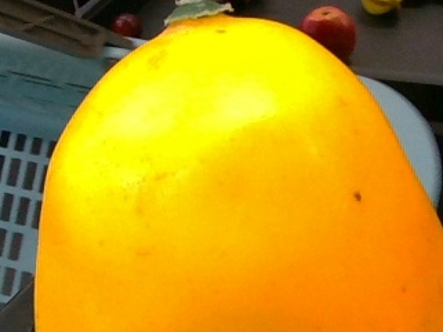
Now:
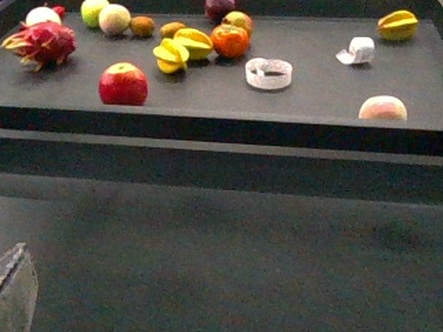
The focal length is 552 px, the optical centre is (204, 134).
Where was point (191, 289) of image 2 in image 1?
hidden
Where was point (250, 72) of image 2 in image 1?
out of view
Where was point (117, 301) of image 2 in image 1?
hidden
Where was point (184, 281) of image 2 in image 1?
hidden
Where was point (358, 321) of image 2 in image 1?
out of view
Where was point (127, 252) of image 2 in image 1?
hidden
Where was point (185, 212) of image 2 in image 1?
hidden
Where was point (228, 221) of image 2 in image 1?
out of view
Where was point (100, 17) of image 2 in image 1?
out of view
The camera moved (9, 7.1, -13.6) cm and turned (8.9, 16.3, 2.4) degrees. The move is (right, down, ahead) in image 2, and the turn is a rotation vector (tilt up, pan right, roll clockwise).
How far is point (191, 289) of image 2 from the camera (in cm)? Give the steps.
Match in image 1: hidden, so can't triangulate
Depth ≈ 66.6 cm
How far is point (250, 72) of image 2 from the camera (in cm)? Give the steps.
Match in image 1: out of view, so can't triangulate
Depth ≈ 116.8 cm
